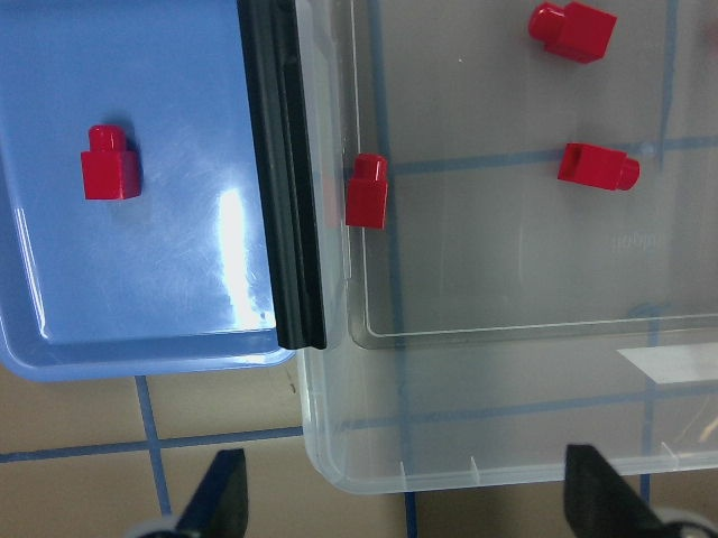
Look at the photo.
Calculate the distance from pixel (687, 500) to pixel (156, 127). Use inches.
About 24.5 inches, straight-line.
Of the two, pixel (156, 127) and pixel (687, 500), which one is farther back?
Looks like pixel (687, 500).
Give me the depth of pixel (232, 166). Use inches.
Its depth is about 17.2 inches.
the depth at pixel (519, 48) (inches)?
About 16.6 inches from the camera.
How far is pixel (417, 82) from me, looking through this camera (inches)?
Approximately 16.7 inches.
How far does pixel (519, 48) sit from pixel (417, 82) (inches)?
My estimate is 3.4 inches.
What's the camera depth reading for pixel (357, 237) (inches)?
Depth: 17.8 inches.
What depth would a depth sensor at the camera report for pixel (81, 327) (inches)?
Maybe 18.3 inches.
